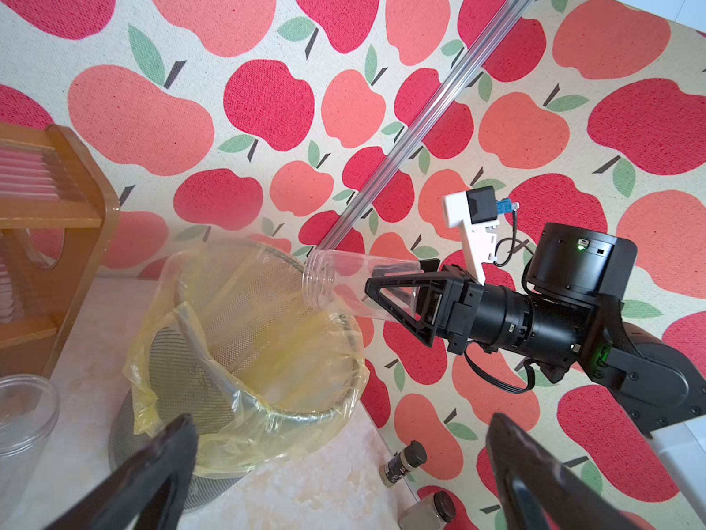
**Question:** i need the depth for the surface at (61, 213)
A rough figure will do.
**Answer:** 21 cm

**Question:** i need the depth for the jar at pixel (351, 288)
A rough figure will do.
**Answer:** 31 cm

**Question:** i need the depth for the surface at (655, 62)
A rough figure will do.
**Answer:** 55 cm

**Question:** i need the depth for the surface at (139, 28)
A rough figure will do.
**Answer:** 35 cm

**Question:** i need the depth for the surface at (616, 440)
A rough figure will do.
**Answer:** 55 cm

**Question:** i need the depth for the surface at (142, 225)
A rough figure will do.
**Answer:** 52 cm

